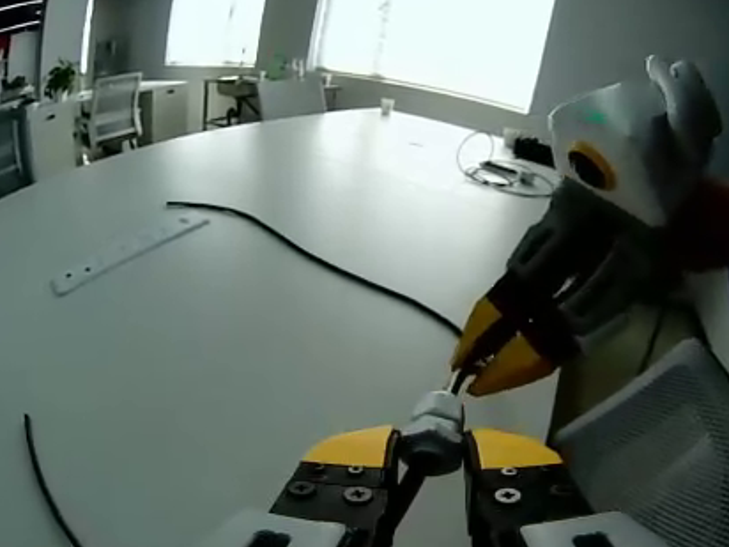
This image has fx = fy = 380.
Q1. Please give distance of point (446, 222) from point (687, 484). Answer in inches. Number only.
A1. 23.9

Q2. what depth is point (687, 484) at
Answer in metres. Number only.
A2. 0.145

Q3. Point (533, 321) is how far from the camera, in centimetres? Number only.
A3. 18.2

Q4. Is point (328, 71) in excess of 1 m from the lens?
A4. Yep.

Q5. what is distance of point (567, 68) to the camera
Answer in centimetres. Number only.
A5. 168.9

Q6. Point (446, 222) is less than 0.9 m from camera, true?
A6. Yep.

